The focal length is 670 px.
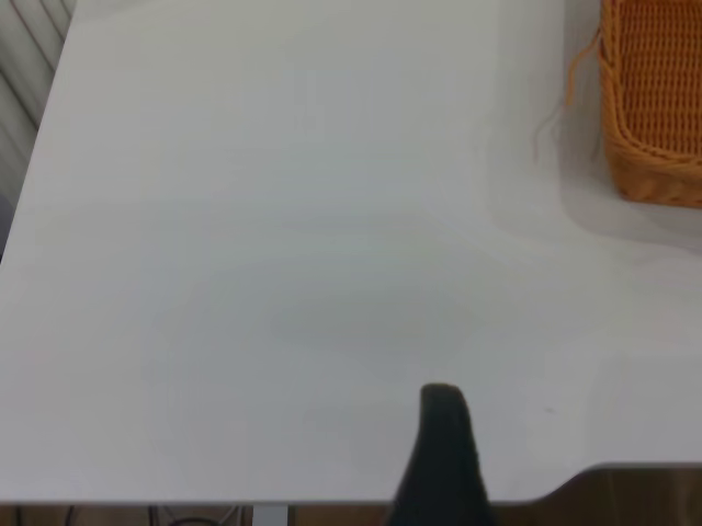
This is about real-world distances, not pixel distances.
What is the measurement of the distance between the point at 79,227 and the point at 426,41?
0.360 metres

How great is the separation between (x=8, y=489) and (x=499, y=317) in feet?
1.215

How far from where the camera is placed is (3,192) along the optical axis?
2.182ft

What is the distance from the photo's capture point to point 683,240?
54.7cm

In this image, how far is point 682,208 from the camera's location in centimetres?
56.0

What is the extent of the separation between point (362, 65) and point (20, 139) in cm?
35.3

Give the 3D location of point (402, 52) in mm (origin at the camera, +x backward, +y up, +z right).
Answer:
(-642, 209, 41)

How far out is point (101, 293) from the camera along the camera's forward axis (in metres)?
0.531

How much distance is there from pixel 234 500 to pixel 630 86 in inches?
18.37

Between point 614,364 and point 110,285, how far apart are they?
390mm

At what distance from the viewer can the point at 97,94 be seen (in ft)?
2.042

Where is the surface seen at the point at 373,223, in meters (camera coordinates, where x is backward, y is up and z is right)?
(-0.557, 0.040, 0.012)

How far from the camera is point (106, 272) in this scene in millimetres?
539

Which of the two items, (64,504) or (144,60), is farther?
(144,60)

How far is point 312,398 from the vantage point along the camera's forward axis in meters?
0.490

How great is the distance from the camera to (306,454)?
0.472m

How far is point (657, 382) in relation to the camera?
49.2cm

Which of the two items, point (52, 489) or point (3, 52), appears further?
point (3, 52)

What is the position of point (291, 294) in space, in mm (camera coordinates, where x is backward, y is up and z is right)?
(-528, -18, -53)

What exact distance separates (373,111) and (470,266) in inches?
6.96

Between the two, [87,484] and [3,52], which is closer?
[87,484]
